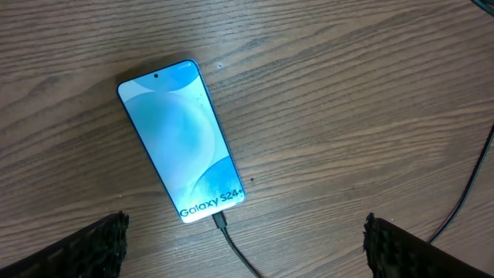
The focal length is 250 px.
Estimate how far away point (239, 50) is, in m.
0.237
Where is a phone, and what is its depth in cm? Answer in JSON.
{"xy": [165, 99], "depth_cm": 22.6}
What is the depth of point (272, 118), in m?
0.264
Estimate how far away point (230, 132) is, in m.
0.259
